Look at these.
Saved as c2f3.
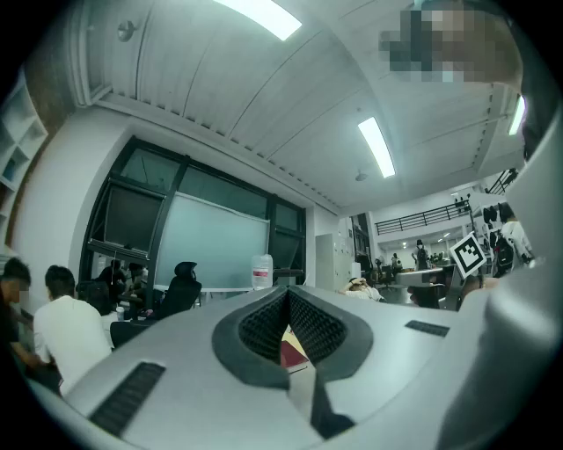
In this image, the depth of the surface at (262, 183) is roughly 7.6 ft.
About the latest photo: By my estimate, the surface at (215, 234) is 5.9 ft from the camera.
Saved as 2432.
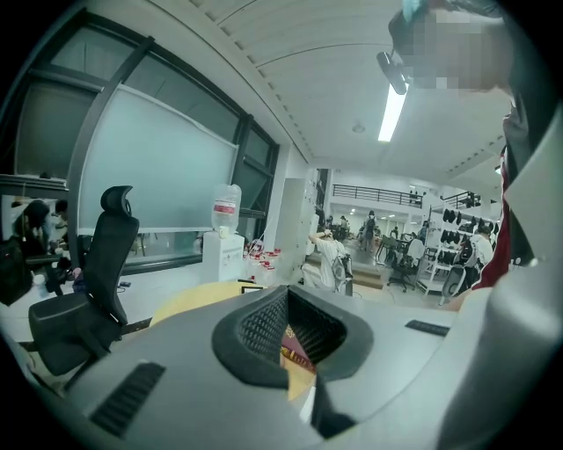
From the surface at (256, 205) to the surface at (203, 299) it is 7.3 ft.
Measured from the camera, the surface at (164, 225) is 3.6 ft away.
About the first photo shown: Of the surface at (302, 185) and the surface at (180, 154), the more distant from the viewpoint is the surface at (302, 185).
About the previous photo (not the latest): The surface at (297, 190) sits 8.6 ft from the camera.
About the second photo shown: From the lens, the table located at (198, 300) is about 1.5 ft away.
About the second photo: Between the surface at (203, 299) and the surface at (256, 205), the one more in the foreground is the surface at (203, 299).
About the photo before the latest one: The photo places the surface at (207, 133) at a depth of 4.9 ft.
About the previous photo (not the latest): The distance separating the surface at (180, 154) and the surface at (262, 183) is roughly 4.5 ft.
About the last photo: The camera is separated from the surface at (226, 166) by 5.4 ft.
